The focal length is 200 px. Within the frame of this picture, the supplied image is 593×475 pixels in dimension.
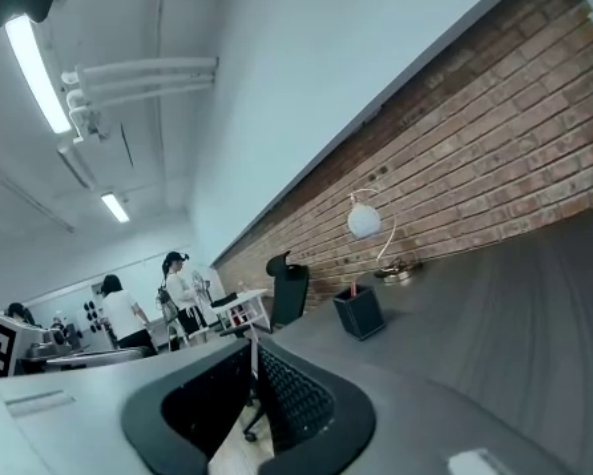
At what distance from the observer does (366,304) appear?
1.655 feet

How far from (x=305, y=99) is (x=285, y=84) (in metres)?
0.183

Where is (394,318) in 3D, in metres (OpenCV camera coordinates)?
(0.278, 0.222, 0.529)

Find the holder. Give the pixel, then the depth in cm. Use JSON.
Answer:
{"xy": [363, 313], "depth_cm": 50.1}

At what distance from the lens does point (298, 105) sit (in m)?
0.956

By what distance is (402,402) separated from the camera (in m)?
0.252

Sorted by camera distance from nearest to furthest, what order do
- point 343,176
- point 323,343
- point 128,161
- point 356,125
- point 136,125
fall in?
point 323,343
point 356,125
point 343,176
point 136,125
point 128,161

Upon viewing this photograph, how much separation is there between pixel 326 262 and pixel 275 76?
1.207 meters

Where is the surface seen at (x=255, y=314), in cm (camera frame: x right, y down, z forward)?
(-39.7, 79.2, 193.7)

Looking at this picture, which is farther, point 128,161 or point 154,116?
point 128,161

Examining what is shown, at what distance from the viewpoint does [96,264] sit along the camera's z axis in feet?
9.867

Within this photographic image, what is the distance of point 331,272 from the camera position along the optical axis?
53.86 inches

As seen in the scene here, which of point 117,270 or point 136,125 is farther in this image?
point 117,270

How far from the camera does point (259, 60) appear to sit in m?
1.015

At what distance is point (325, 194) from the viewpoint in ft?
3.978

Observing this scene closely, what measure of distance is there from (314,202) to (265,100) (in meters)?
0.728

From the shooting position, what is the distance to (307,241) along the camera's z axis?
1.477m

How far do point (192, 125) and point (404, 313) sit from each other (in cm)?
293.3
